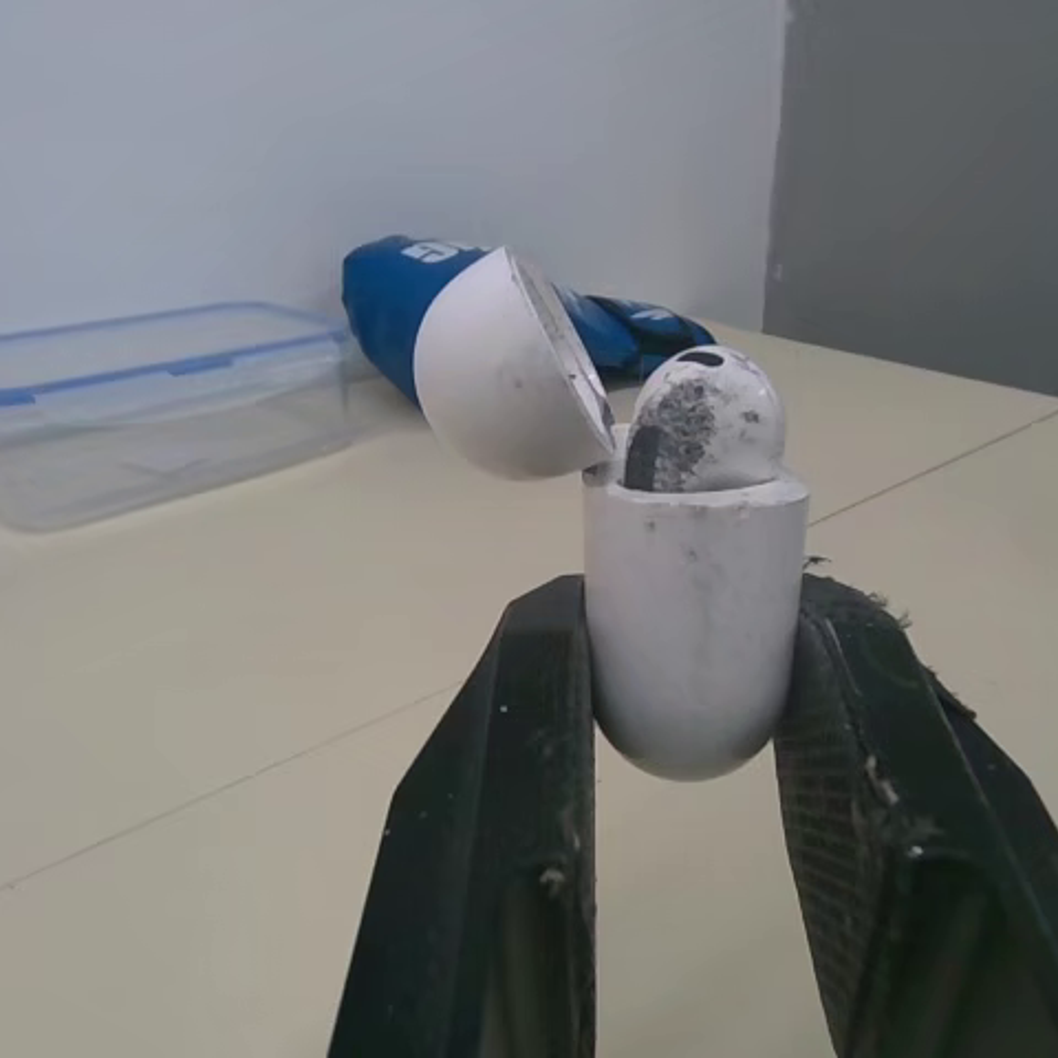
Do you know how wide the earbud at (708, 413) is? Approximately 0.013 metres.
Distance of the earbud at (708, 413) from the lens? Approximately 0.073 metres.
